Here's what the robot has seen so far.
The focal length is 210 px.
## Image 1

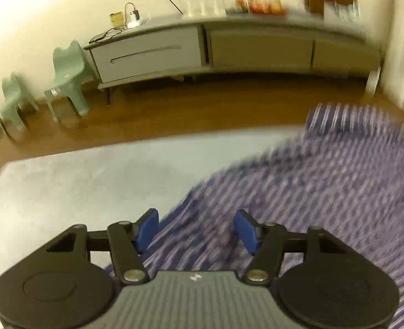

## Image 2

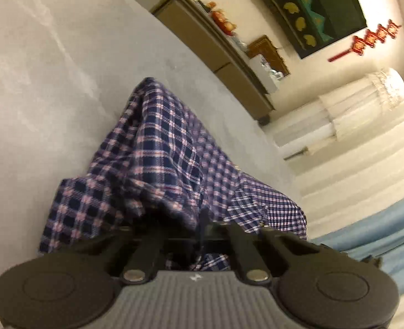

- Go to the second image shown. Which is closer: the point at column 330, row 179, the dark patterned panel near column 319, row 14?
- the dark patterned panel near column 319, row 14
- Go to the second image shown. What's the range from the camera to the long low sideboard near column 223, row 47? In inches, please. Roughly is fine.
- 45 inches
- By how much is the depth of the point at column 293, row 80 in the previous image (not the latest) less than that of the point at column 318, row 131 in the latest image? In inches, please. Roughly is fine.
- 19 inches
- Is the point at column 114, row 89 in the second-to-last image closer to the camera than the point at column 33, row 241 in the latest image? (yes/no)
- no
